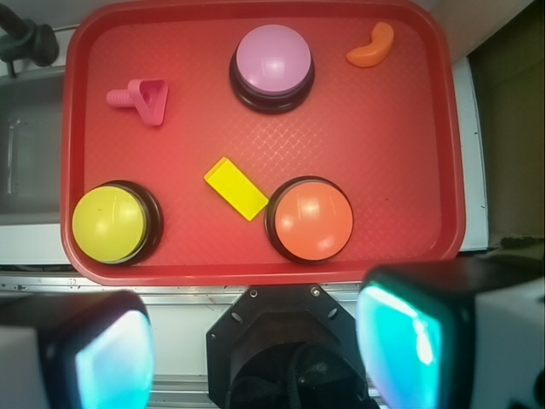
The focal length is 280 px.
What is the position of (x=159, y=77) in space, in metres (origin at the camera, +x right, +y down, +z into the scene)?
(-0.110, -0.145, 0.304)

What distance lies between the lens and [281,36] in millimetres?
265

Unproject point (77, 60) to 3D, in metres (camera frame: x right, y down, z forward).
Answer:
(-0.203, -0.166, 0.295)

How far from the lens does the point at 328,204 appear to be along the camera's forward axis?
0.254 meters

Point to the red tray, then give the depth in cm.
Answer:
[409, 145], 30.0 cm

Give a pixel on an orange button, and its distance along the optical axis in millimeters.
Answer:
(310, 218), 252 millimeters

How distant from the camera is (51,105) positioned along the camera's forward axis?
12.71 inches

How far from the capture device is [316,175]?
0.298m

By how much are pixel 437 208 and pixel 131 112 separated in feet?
1.144

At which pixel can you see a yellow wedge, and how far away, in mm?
[236, 187], 286 mm

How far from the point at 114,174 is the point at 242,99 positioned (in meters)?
0.158

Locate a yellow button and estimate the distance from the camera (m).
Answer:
(110, 224), 0.252 m

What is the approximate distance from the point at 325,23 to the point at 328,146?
0.473 feet

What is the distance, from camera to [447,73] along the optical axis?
28.8 cm

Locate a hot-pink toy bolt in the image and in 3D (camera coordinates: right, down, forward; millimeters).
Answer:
[141,98], at (-118, -110, 274)

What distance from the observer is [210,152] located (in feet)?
0.980

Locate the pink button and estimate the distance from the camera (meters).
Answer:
[273, 66], 0.266 meters

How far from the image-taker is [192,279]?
275 mm

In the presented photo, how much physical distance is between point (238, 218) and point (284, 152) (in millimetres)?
85

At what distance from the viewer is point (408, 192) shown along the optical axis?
298 mm
